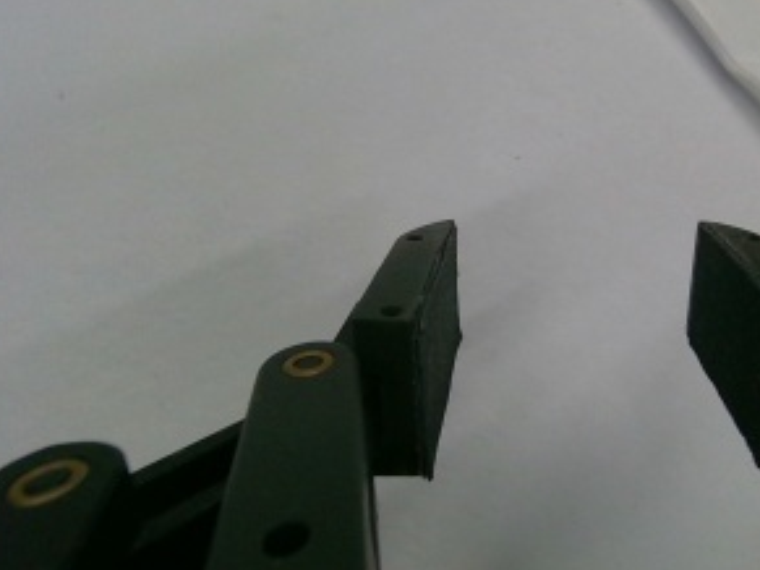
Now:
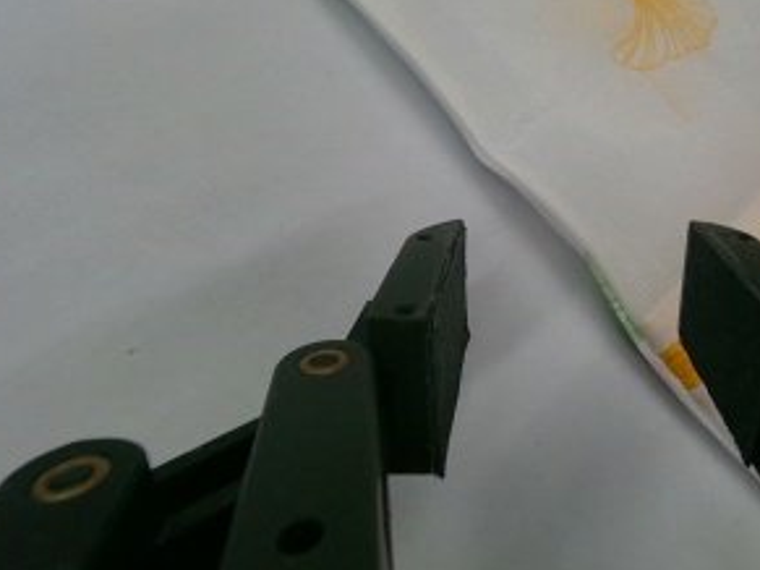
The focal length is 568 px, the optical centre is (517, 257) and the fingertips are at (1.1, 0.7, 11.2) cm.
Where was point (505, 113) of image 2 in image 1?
[744, 36]
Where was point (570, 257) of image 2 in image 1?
out of view
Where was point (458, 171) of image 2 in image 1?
[706, 75]
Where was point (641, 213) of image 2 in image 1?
out of view
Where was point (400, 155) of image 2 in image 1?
[668, 60]
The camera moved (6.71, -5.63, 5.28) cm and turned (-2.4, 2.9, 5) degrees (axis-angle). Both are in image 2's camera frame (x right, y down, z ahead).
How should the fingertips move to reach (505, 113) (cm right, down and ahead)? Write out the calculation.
Same point in image 1: (744, 36)
Lens distortion: small
Corrected for the turn = (744, 36) rotated by (2.4, -2.9, -5) degrees = (694, -5)
Disparity in x = 694 - 505 = 189 px
Pixels from centre = 694 - 517 = 177 px
Depth = (focal length * move right - pixels from centre * move ahead) / disparity = (568 * 6.71 - 177 * 5.28) / 189 = (3811.28 - 934.56) / 189 = 2876.72 / 189 = 15.2 cm
Right of the camera = (x - centre x) * depth / focal length = (505 - 517) * 15.2 / 568 = -0.3 cm
Down from the camera = (y - centre y) * depth / focal length = (113 - 257) * 15.2 / 568 = -3.9 cm
Offset = (right, down, depth) - fingertips = (-0.3, -3.9, 15.2) - (1.1, 0.7, 11.2) = (-1.4, -4.6, 4.0) cm
Between the fingers? no
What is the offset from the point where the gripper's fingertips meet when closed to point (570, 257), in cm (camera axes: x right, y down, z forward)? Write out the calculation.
Same point in image 1: out of view, so can't triangulate
Estimated depth: about 14.4 cm
Right of the camera = (x - centre x) * depth / focal length = (570 - 517) * 14.4 / 568 = 1.3 cm
Down from the camera = (y - centre y) * depth / focal length = (257 - 257) * 14.4 / 568 = 0.0 cm
Offset = (right, down, depth) - fingertips = (1.3, 0.0, 14.4) - (1.1, 0.7, 11.2) = (0.2, -0.7, 3.2) cm
Between the fingers? no
